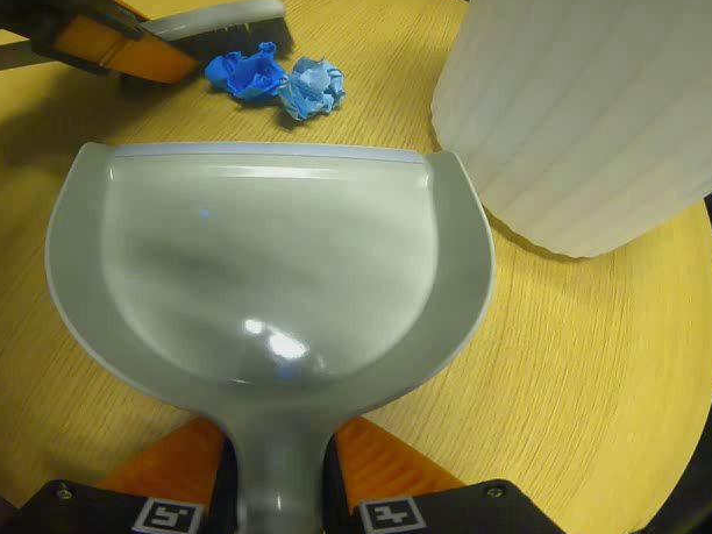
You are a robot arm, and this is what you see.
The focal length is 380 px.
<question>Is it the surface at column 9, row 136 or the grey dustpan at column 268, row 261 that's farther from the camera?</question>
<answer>The surface at column 9, row 136</answer>
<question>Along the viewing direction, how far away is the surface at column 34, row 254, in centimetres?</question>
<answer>17.2 centimetres</answer>
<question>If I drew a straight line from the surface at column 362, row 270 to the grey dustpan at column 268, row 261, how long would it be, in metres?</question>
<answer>0.044 metres</answer>
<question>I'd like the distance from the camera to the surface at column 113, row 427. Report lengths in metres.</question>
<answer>0.149 metres</answer>
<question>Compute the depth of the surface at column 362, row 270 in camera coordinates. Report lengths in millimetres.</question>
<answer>179 millimetres</answer>
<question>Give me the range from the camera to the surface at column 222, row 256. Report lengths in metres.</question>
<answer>0.167 metres</answer>
